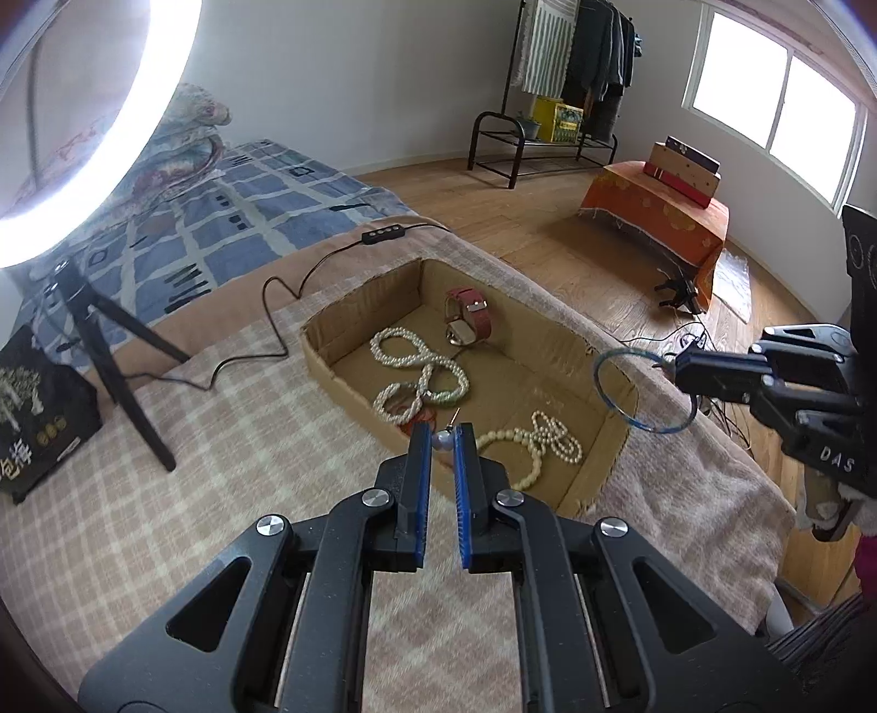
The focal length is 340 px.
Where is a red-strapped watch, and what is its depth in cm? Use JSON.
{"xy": [467, 315], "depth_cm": 31.7}
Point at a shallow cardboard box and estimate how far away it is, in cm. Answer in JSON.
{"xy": [531, 365], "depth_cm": 33.6}
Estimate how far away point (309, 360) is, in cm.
26.7
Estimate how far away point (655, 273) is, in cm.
122.7
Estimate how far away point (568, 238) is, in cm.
130.6
